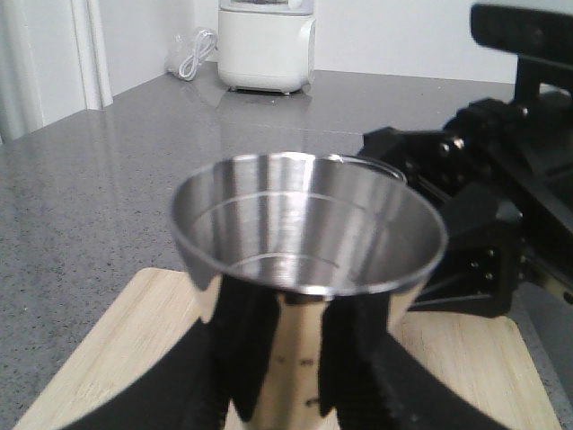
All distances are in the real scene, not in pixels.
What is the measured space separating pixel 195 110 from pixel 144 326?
22.33 inches

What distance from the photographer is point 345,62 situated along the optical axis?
3.933ft

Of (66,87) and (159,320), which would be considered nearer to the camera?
(159,320)

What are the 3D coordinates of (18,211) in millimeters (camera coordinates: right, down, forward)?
(-260, -3, 434)

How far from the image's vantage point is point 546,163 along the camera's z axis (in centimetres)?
18.9

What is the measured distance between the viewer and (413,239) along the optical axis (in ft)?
0.30

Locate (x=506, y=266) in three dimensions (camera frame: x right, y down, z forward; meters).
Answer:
(0.082, 0.019, 0.168)

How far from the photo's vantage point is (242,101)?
2.839 ft

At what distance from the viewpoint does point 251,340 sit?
72 millimetres

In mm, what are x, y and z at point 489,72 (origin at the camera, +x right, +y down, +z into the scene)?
(541, -381, 1178)

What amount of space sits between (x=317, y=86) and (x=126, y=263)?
30.12 inches

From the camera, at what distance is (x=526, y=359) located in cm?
28.0

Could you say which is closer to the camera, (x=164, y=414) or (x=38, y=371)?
(x=164, y=414)

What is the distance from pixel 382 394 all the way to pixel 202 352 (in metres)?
0.03

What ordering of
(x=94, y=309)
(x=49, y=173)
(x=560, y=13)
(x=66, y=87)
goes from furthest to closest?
1. (x=66, y=87)
2. (x=49, y=173)
3. (x=94, y=309)
4. (x=560, y=13)

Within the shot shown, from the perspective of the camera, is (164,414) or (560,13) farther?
(560,13)

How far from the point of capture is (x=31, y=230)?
0.41 m

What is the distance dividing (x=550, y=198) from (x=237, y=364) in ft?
0.48

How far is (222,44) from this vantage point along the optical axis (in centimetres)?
89.1

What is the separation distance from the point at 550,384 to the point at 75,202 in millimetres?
436

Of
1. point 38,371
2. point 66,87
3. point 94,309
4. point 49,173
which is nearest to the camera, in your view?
point 38,371

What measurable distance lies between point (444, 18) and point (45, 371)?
117.0 cm

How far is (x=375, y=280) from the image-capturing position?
0.10 m
